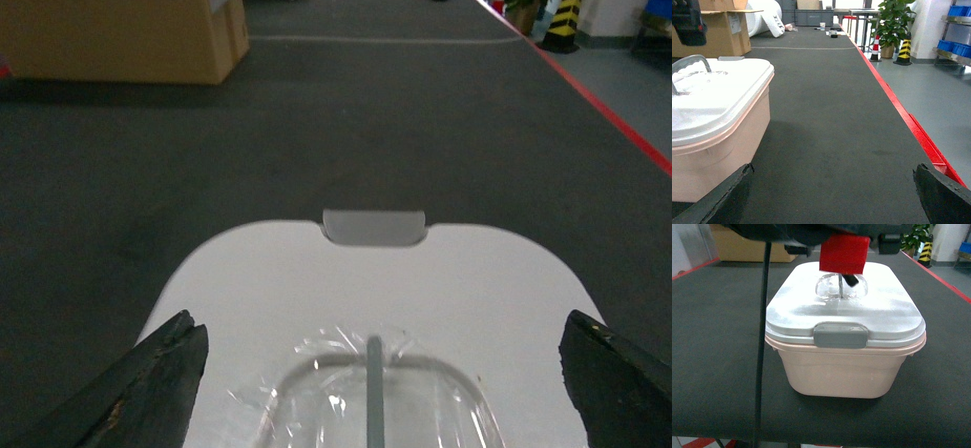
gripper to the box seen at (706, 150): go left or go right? From what I can see, left.
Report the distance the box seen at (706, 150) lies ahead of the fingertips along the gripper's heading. Roughly 12.3 cm ahead of the tips.
